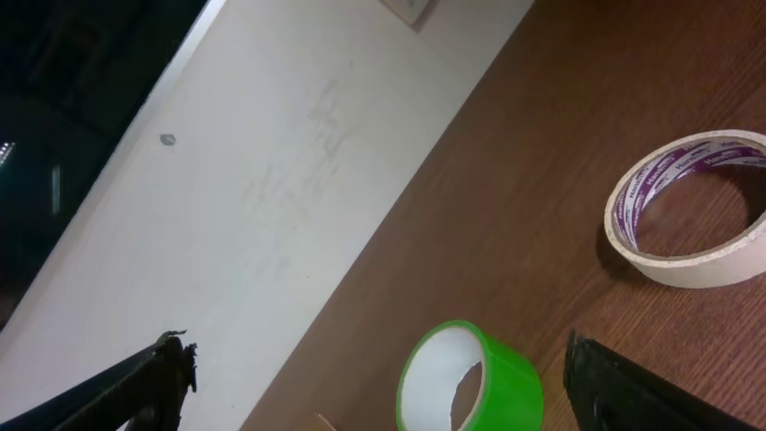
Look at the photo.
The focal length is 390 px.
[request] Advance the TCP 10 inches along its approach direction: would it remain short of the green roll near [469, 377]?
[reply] No
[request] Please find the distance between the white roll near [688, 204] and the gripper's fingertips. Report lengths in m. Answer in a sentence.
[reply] The gap from the gripper tips to the white roll near [688, 204] is around 0.244 meters.
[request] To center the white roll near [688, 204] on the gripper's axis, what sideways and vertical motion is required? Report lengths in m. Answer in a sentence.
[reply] The alignment correction needed for the white roll near [688, 204] in the gripper frame is 0.191 meters right and 0.022 meters down.
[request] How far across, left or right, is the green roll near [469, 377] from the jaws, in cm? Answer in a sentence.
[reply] The lateral shift required before the jaws line up with the green roll near [469, 377] is 7.1 centimeters right.
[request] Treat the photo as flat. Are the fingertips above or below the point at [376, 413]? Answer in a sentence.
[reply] The fingertips appear above the point at [376, 413] in the photo.
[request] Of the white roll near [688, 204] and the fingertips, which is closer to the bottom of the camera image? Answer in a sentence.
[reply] The fingertips are nearer the bottom of the camera image than the white roll near [688, 204].
